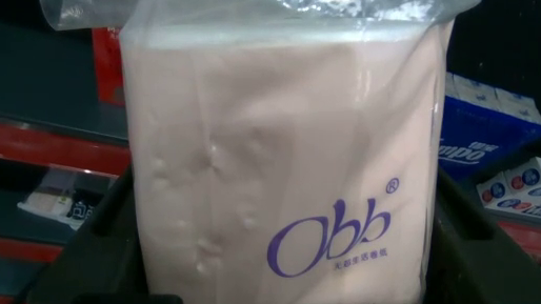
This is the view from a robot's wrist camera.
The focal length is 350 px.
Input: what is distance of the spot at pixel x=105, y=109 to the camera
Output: Somewhere near 38.0 centimeters.
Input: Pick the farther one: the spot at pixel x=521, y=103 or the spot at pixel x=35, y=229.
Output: The spot at pixel x=35, y=229.
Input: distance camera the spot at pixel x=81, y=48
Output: About 41.8 centimeters.
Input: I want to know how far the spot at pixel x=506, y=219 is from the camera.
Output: Looks like 49.9 centimeters.
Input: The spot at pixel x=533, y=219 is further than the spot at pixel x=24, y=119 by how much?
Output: The spot at pixel x=533, y=219 is 16.7 centimeters farther back.
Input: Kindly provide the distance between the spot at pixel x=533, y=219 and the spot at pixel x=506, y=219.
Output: Best guess: 4.3 centimeters.
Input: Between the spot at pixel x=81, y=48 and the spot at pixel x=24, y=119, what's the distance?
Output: Roughly 12.3 centimeters.
